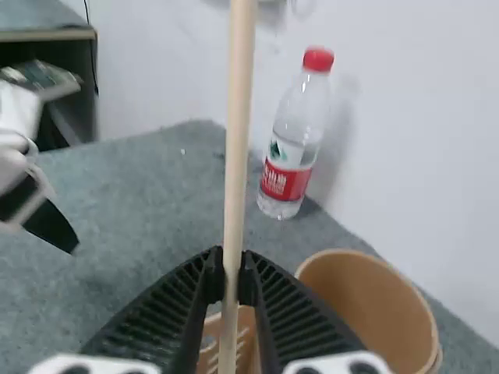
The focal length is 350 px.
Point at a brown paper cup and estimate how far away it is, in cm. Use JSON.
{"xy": [355, 288], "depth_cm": 22.0}
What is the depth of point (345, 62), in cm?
42.0
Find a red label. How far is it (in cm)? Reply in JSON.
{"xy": [283, 185], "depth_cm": 43.4}
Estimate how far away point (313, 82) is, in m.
0.369
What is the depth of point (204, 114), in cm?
64.6
